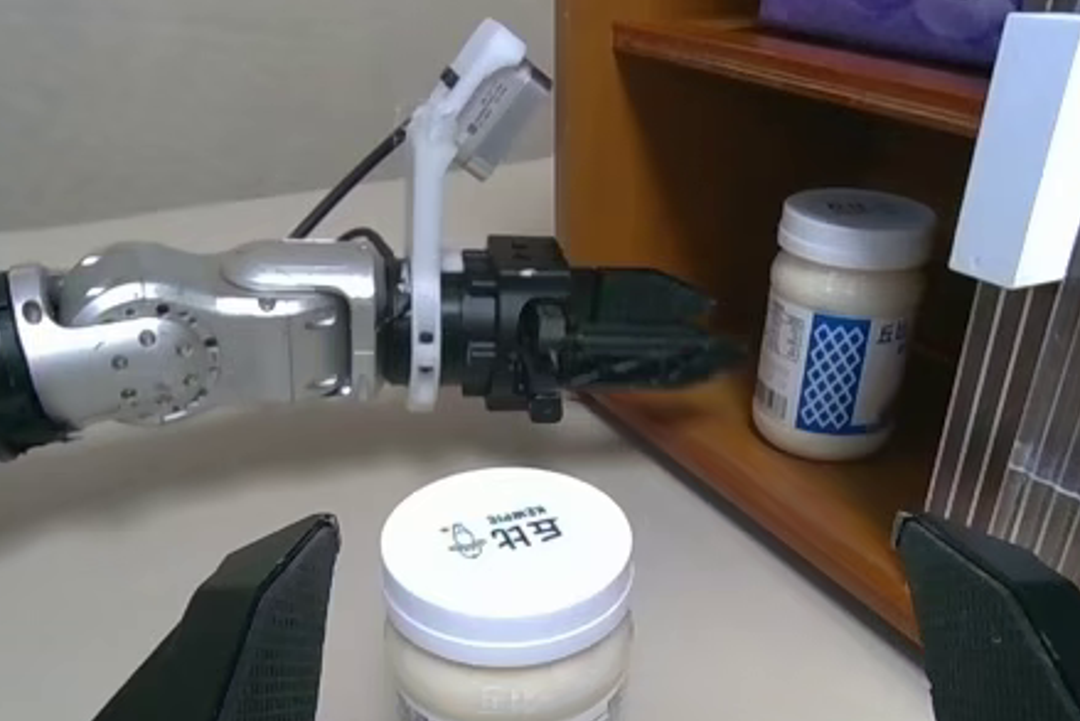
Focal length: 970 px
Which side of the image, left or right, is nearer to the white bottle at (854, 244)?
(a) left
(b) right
(b)
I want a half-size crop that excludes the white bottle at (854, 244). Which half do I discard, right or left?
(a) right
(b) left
(a)
